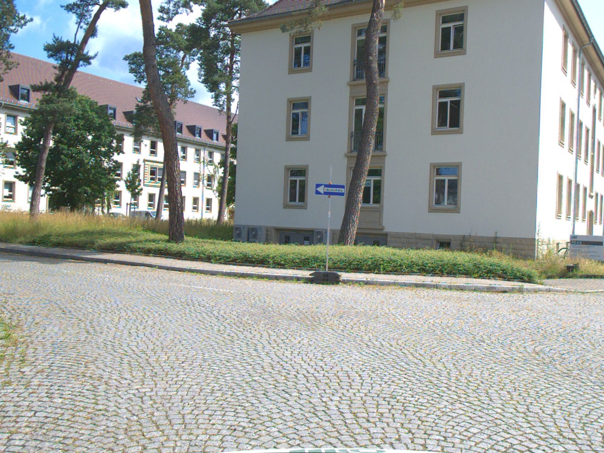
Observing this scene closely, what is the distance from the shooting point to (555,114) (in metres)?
29.3

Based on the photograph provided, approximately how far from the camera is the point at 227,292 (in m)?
12.3

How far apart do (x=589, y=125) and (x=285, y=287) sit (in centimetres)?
3275

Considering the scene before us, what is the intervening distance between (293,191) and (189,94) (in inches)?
1007

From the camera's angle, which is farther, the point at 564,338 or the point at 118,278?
the point at 118,278

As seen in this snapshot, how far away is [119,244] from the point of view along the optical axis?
21.6 m

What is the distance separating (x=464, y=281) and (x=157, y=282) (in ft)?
26.7

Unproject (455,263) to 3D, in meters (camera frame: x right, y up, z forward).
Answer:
(4.58, -1.04, 18.13)

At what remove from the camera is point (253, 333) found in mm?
8134

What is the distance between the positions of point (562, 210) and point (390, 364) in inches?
1105

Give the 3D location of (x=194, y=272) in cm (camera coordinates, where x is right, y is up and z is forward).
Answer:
(-301, -124, 1716)

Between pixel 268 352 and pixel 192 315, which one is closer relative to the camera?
pixel 268 352

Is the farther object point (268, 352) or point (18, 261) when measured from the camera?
point (18, 261)

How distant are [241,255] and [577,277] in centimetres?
1185

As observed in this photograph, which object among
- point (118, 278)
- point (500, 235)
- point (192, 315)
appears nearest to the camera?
point (192, 315)

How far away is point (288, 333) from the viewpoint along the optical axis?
825cm

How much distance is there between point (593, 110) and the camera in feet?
136

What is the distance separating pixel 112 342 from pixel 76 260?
1338 centimetres

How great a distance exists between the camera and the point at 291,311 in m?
10.3

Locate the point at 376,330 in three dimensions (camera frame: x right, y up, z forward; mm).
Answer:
(1058, -1408, 8646)

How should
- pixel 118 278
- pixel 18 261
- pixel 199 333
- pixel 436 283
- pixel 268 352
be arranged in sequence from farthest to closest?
pixel 18 261 → pixel 436 283 → pixel 118 278 → pixel 199 333 → pixel 268 352

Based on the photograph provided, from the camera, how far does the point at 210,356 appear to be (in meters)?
6.90

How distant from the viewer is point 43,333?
7968 millimetres
